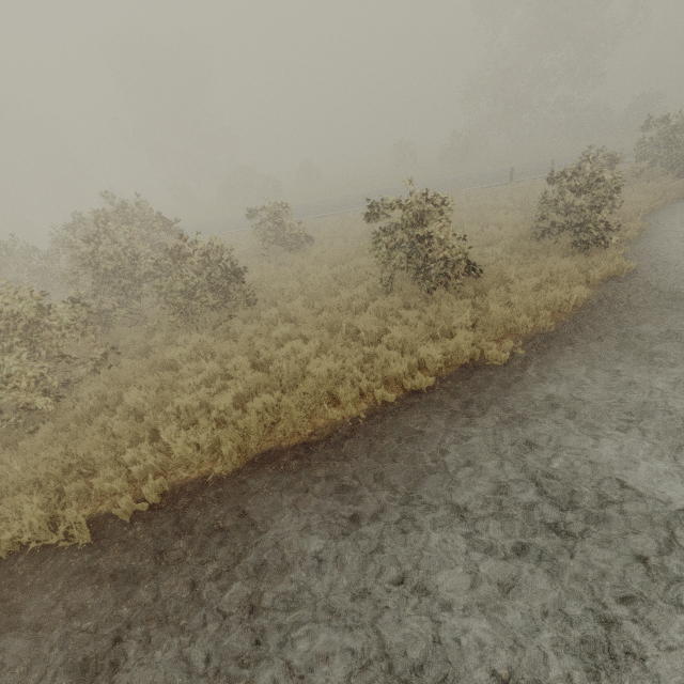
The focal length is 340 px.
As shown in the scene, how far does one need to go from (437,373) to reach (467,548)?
334 cm

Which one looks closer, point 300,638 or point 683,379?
point 300,638

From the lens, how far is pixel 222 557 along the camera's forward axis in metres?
4.40

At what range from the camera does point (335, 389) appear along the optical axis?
6652 mm

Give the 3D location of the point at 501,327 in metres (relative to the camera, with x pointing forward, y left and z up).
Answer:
(7.47, -3.49, 0.32)

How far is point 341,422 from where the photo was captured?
609 centimetres

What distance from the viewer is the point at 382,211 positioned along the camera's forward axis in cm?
869

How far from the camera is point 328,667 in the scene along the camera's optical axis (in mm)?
3355

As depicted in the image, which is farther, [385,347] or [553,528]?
[385,347]

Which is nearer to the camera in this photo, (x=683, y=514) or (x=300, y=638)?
(x=300, y=638)

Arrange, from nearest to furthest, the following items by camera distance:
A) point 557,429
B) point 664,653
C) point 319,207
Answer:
point 664,653
point 557,429
point 319,207

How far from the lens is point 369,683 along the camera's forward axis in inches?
127

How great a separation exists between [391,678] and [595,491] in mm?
3306

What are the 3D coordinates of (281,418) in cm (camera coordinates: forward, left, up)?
(581, 103, -130)

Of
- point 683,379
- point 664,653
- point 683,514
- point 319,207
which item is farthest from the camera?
point 319,207

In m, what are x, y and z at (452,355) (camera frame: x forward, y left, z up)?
(6.82, -2.21, -0.27)

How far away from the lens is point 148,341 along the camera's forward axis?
30.6ft

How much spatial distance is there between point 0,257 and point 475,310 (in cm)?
1747

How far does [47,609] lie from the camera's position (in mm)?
4176
